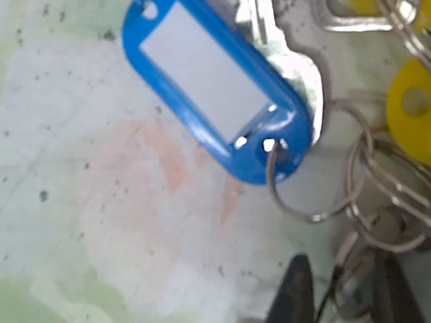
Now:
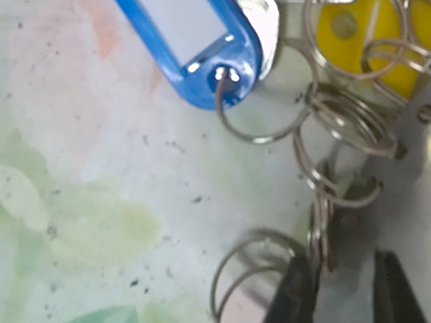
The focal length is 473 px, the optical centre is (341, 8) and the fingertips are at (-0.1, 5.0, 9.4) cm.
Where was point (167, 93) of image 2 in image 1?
[237, 222]
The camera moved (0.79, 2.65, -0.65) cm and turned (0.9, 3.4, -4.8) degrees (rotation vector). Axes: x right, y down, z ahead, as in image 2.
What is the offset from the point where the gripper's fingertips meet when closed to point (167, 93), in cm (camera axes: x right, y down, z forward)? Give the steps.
Match in image 1: (237, 222)
Lens distortion: small
Without the rotation = (237, 222) rotated by (-0.9, -3.4, 4.8) degrees = (188, 224)
Disparity in y = 224 - 93 = 131 px
Pixels from centre = 224 - 8 = 216 px
Depth = (focal length · move down - pixels from centre · move ahead) / disparity = (473 · 2.65 - 216 · (-0.65)) / 131 = (1253.45 - (-140.4)) / 131 = 1393.85 / 131 = 10.6 cm
Right of the camera = (x - centre x) · depth / focal length = (167 - 341) · 10.6 / 473 = -3.9 cm
Down from the camera = (y - centre y) · depth / focal length = (93 - 8) · 10.6 / 473 = 1.9 cm
From the fingertips = (right, down, depth) - fingertips = (-3.9, 1.9, 10.6) - (-0.1, 5.0, 9.4) = (-3.8, -3.1, 1.2) cm
Is that point where the fingertips would close? no
